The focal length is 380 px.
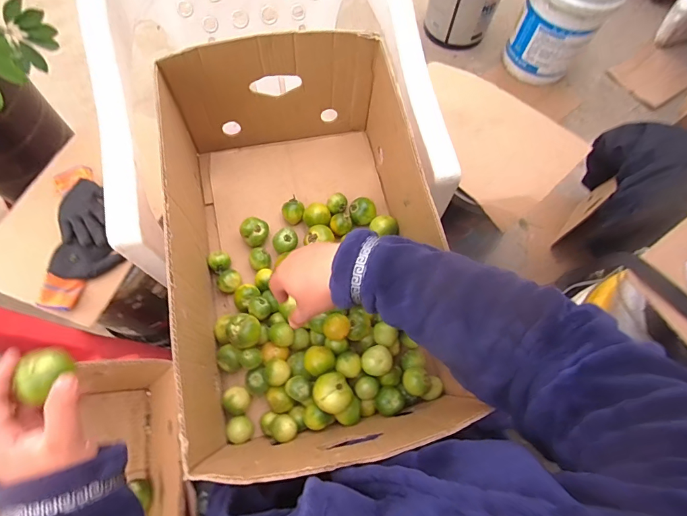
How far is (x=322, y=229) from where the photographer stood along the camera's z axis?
2.028ft

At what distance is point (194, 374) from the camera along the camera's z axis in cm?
43.1

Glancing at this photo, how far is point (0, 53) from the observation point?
0.613m

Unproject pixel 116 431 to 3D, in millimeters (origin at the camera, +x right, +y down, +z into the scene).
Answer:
(-392, 300, 653)

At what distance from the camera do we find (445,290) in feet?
1.161

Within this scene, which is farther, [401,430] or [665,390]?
[401,430]

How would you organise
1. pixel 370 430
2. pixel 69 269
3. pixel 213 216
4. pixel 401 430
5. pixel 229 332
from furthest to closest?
pixel 69 269
pixel 213 216
pixel 229 332
pixel 370 430
pixel 401 430

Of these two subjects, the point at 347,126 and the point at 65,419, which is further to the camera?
the point at 347,126

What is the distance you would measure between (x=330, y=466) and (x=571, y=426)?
214mm

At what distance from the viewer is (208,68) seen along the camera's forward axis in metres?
0.547

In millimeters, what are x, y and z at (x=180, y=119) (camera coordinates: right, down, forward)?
(-257, -218, 597)

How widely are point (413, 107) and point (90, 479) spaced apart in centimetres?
68.0

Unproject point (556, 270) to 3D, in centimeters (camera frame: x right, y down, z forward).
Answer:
(58.3, 3.5, 103.6)

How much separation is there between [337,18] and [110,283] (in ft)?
2.222

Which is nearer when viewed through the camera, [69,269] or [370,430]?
[370,430]

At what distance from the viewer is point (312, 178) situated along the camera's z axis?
0.686 m

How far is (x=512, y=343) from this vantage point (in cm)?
33.6

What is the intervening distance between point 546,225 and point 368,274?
77.9cm

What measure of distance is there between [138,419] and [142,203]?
0.390m

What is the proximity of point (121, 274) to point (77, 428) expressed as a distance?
19.48 inches

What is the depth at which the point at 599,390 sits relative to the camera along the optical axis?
0.283m

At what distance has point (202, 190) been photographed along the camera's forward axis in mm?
667

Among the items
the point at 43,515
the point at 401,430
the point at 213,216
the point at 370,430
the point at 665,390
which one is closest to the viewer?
the point at 665,390
